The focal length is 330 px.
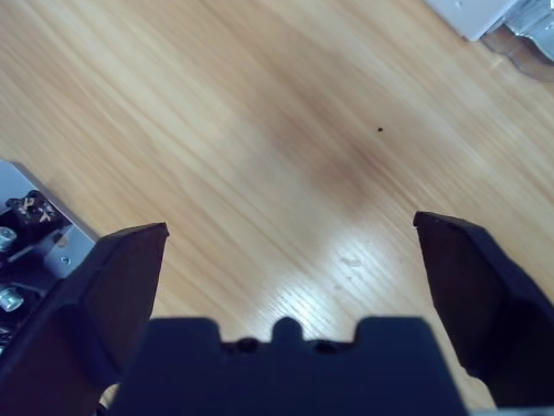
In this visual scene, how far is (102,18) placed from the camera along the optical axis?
9.56 inches

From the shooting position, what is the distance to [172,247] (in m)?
0.243

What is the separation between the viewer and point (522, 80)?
21.3 centimetres

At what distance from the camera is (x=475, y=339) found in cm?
8.0

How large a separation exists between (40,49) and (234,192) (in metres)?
0.175

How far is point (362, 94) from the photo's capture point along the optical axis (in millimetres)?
225

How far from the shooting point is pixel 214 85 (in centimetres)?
23.6

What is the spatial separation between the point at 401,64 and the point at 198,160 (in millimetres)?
150

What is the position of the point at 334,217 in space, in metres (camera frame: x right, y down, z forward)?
(0.041, 0.007, 0.229)

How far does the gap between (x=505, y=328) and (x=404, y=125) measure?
0.572ft

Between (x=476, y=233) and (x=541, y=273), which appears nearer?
(x=476, y=233)

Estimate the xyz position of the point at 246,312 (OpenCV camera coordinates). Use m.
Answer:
(-0.023, 0.078, 0.238)

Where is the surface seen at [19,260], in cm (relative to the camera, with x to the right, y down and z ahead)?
(-17.5, 3.6, 22.4)

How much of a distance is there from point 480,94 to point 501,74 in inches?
0.68

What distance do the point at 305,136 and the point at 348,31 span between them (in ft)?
0.234

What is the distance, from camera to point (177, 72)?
238 mm

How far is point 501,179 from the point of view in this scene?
8.52 inches

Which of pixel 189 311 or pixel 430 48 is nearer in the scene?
pixel 430 48

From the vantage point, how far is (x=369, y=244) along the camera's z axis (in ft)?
0.745

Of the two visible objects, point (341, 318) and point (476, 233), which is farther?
point (341, 318)

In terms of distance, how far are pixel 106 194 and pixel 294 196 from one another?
139 mm
